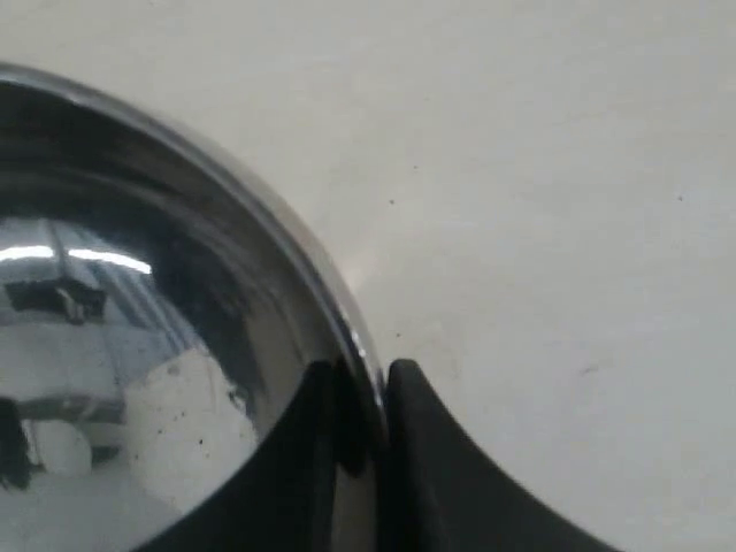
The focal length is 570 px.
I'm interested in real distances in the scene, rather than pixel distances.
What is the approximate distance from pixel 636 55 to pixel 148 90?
0.412ft

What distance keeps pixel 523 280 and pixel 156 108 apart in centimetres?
10.7

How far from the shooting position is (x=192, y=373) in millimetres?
137

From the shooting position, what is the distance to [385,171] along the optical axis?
0.493ft

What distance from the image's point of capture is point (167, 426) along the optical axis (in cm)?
13.6

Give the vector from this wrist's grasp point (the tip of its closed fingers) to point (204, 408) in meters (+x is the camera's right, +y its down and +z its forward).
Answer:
(-0.038, 0.005, 0.016)

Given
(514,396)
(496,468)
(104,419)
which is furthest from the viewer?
(514,396)

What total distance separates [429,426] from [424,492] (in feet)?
0.06

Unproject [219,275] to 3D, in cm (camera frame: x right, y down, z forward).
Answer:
(-3.5, 0.5, 13.6)

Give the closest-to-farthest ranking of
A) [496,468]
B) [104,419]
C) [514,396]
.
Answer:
[496,468], [104,419], [514,396]

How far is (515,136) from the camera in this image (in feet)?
0.49

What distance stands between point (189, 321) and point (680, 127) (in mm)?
133

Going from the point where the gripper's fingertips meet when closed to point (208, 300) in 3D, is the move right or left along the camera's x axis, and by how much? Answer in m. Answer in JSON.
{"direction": "left", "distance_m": 0.037}

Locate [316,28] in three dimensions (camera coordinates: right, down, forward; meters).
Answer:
(-0.013, -0.058, 0.146)

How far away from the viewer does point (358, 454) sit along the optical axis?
101 mm

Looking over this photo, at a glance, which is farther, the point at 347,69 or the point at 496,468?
the point at 347,69

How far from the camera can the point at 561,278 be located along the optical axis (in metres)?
0.15

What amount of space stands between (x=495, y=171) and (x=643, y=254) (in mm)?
45

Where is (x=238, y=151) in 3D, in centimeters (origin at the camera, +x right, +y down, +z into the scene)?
(-3.4, -2.7, 15.1)

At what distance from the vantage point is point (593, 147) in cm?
14.8

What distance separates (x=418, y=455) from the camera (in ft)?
0.27

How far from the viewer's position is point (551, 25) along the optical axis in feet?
0.47

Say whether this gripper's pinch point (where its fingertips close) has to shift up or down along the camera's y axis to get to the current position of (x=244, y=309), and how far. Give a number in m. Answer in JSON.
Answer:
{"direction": "up", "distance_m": 0.018}

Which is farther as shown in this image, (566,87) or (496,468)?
(566,87)

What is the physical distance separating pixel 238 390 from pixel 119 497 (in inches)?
1.44

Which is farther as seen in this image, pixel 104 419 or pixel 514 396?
pixel 514 396

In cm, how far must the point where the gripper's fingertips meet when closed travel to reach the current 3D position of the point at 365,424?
2.0
